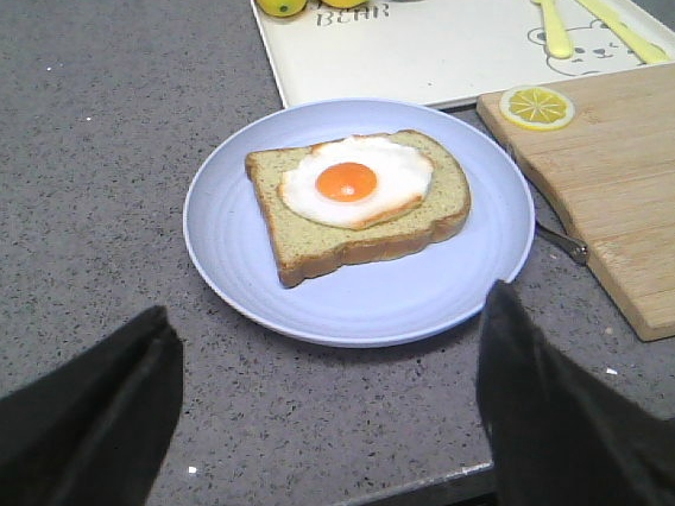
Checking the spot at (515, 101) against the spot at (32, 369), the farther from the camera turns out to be the spot at (515, 101).
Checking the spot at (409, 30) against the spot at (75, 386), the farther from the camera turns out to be the spot at (409, 30).
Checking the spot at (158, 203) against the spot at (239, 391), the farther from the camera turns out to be the spot at (158, 203).
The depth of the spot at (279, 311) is 34.9 centimeters.
